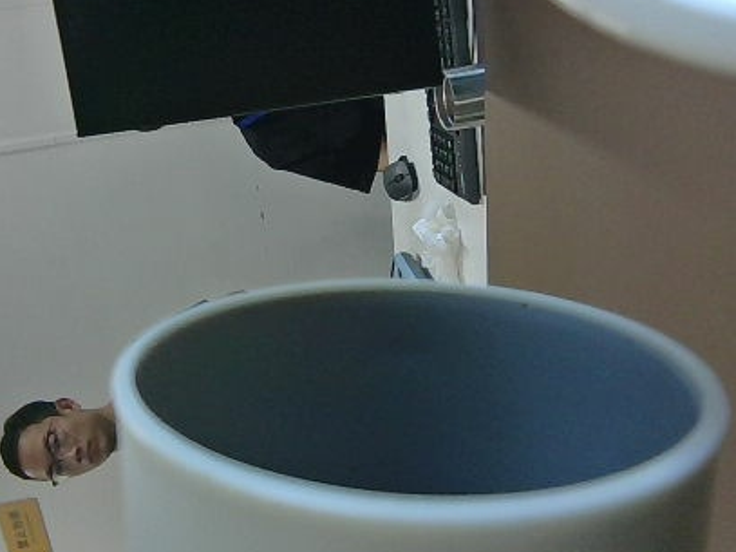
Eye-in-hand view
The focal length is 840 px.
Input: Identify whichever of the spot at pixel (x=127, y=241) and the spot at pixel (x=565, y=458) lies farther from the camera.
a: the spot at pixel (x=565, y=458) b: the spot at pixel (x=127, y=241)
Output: b: the spot at pixel (x=127, y=241)
